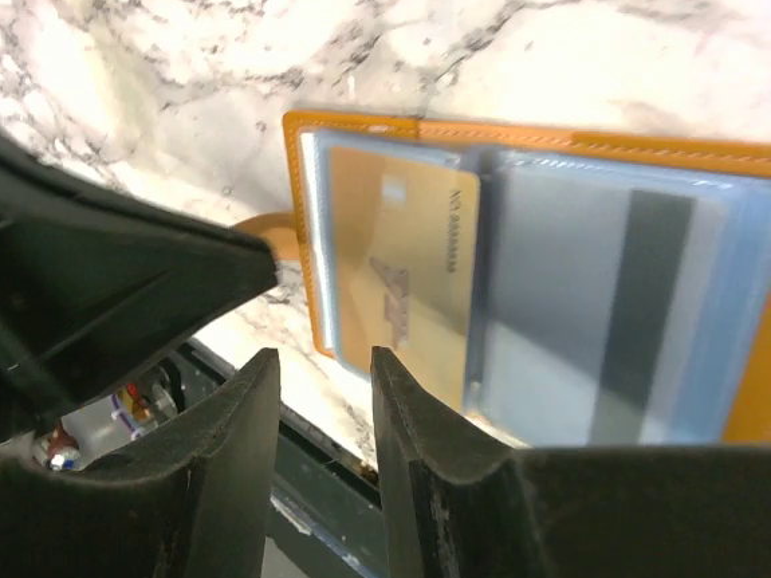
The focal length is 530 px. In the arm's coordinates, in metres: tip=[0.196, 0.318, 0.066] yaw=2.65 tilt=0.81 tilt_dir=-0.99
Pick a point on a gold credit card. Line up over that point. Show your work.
Gold credit card: pixel (405, 213)
Going straight down, the gripper lands at: (408, 305)
Gap right in the image ≈ -0.002 m
Gap up in the image ≈ 0.032 m
Image right, in the arm's axes = (cos(yaw), sin(yaw)) = (cos(2.65), sin(2.65)) = (-0.882, 0.472)
Image up, in the arm's axes = (-sin(yaw), cos(yaw)) = (-0.472, -0.882)
Move = gap right × image right + gap up × image up = -0.002 × (-0.882, 0.472) + 0.032 × (-0.472, -0.882) = (-0.013, -0.029) m
Goal = tip + move = (0.196, 0.318) + (-0.013, -0.029) = (0.183, 0.289) m
Distance to move = √((-0.013)² + (-0.029)²) = 0.032 m
Already lined up (within 0.02 m)? 0.032 ≥ 0.02, so no
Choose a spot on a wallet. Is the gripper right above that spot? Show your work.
Wallet: pixel (566, 283)
Going straight down, the gripper lands at: (408, 305)
Gap right in the image ≈ 0.048 m
Gap up in the image ≈ 0.025 m
Image right, in the arm's axes = (cos(yaw), sin(yaw)) = (cos(2.65), sin(2.65)) = (-0.882, 0.472)
Image up, in the arm's axes = (-sin(yaw), cos(yaw)) = (-0.472, -0.882)
Move = gap right × image right + gap up × image up = 0.048 × (-0.882, 0.472) + 0.025 × (-0.472, -0.882) = (-0.054, 0.001) m
Goal = tip + move = (0.196, 0.318) + (-0.054, 0.001) = (0.142, 0.319) m
Distance to move = √((-0.054)² + 0.001²) = 0.054 m
Lined up (within 0.02 m)? 0.054 ≥ 0.02, so no
